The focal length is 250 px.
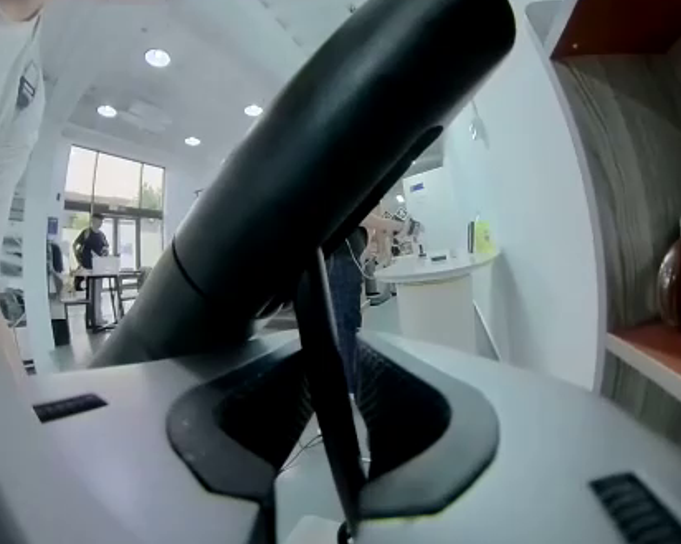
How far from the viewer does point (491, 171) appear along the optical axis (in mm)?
986

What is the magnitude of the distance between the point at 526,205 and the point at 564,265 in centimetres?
28.3

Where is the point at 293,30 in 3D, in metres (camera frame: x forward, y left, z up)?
(1.395, 0.404, 1.903)

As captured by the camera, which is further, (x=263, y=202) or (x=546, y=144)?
(x=546, y=144)

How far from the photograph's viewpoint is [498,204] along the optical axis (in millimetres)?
996

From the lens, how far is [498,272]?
1.188 meters

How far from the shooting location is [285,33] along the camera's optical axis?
1.425m

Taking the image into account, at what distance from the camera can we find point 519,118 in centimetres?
53.2

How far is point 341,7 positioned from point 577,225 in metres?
2.060

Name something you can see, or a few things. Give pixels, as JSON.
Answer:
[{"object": "thick stem", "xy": [346, 119]}]

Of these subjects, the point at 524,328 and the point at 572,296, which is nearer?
the point at 572,296

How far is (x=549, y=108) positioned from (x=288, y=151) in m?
0.631

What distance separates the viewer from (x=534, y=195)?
1.911ft

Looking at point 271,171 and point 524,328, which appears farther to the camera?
point 524,328

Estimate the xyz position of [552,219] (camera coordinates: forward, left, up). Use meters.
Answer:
(0.500, -0.529, 0.104)

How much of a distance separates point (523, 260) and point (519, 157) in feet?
1.198

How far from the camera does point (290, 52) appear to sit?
1646mm

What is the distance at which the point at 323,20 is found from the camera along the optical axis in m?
1.310
